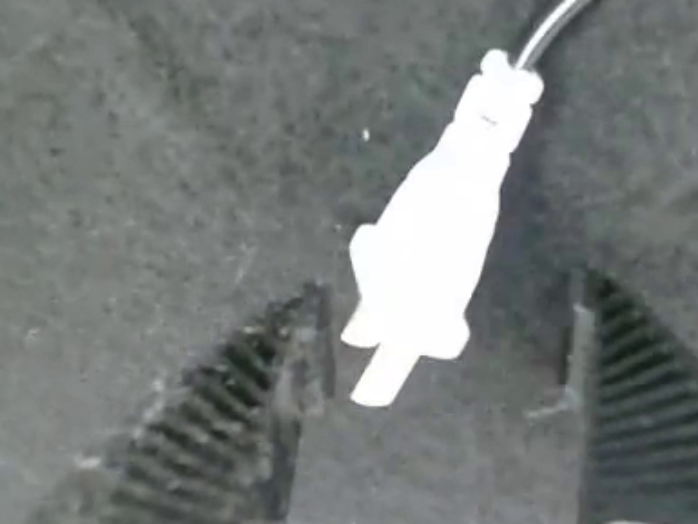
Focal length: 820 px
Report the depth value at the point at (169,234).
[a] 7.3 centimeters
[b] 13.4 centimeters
b

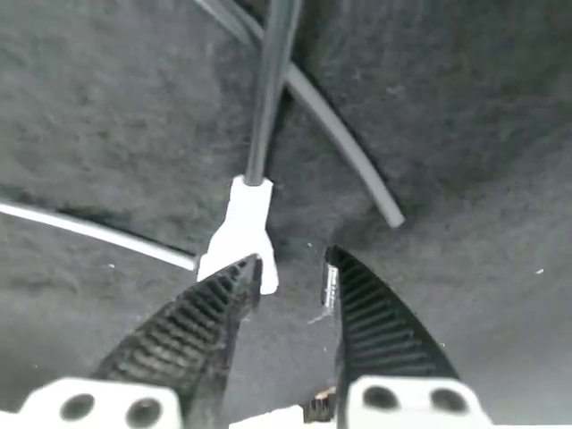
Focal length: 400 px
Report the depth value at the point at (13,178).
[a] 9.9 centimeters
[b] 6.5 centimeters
a

